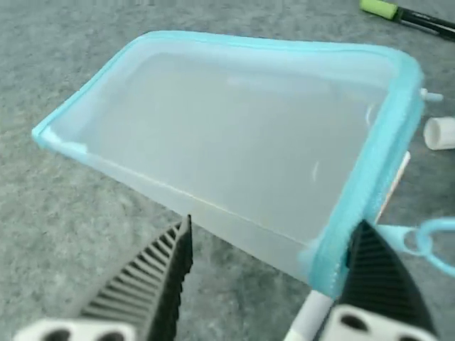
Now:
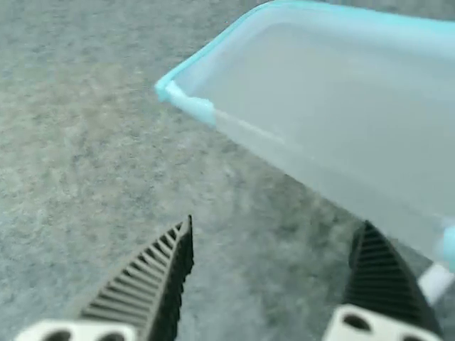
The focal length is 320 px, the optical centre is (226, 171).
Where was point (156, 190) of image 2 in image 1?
[50, 235]
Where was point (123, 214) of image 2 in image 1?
[16, 268]
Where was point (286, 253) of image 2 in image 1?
[191, 272]
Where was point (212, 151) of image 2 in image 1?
[105, 183]
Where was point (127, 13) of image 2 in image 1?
[3, 54]
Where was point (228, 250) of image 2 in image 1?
hidden
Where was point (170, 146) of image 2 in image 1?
[61, 186]
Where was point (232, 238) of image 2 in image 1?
hidden
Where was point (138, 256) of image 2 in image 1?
on the gripper
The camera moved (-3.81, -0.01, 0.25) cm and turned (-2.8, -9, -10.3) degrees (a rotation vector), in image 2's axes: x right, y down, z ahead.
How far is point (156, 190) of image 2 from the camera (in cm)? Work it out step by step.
Same point in image 1: (50, 235)
Lens distortion: small
Without the rotation = (50, 235) rotated by (2.8, 9, 10.3) degrees = (105, 189)
Parallax in x = 105 - 156 = -51 px
Pixels from centre = 105 - 226 = -121 px
Depth = (focal length * move right - pixels from centre * move ahead) / parallax = (320 * (-3.81) - (-121) * 0.25) / (-51) = (-1219.2 - (-30.25)) / (-51) = -1188.95 / (-51) = 23.3 cm
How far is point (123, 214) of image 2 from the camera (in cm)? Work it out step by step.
Same point in image 1: (16, 268)
Lens distortion: small
Without the rotation = (16, 268) rotated by (2.8, 9, 10.3) degrees = (72, 213)
Parallax in x = 72 - 123 = -51 px
Pixels from centre = 72 - 226 = -154 px
Depth = (focal length * move right - pixels from centre * move ahead) / parallax = (320 * (-3.81) - (-154) * 0.25) / (-51) = (-1219.2 - (-38.5)) / (-51) = -1180.7 / (-51) = 23.2 cm
